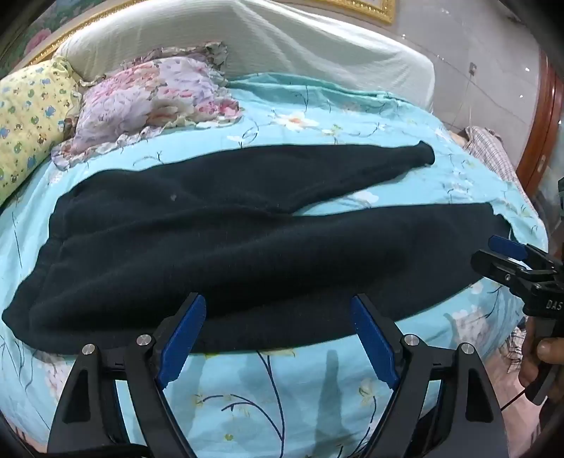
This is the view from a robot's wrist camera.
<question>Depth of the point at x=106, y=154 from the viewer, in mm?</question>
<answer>319 mm</answer>
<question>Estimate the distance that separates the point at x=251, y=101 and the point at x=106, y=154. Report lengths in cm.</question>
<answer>38 cm</answer>
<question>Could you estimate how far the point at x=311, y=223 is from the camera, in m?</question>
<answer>0.19 m</answer>
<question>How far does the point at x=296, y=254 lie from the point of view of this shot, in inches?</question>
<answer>6 in</answer>
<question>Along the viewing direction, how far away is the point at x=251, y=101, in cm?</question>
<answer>49 cm</answer>
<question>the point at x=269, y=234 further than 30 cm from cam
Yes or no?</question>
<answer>no</answer>
